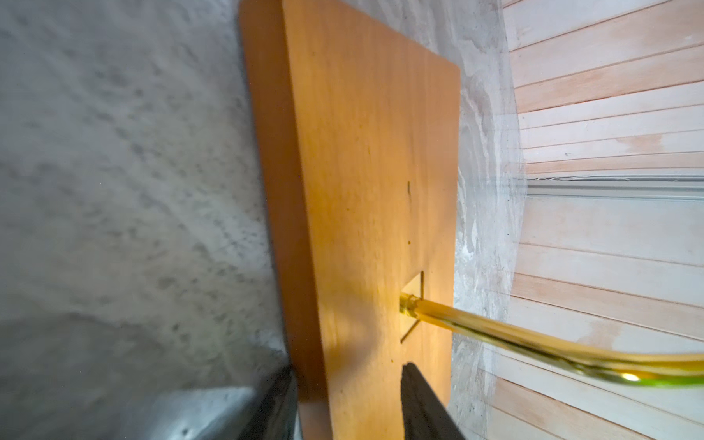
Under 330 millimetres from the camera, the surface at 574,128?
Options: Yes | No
No
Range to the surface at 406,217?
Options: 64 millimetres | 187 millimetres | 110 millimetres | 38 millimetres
110 millimetres
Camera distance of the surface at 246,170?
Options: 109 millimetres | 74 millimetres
74 millimetres
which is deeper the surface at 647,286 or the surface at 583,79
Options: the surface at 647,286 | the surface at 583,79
the surface at 647,286
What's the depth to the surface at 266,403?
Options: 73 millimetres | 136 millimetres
73 millimetres
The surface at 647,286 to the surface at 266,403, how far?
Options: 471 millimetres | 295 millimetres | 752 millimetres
752 millimetres
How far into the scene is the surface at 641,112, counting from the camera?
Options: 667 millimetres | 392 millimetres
392 millimetres
